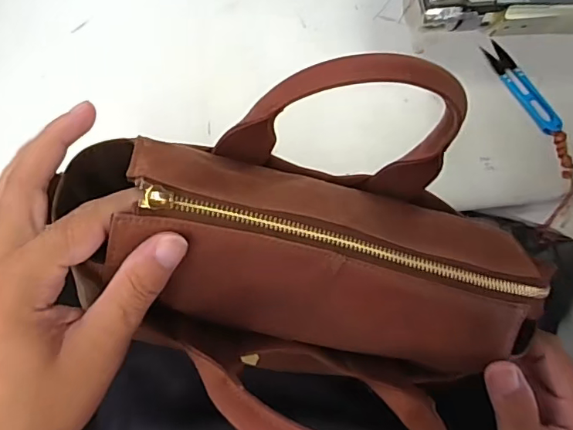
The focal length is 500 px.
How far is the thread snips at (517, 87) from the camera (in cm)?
46.4
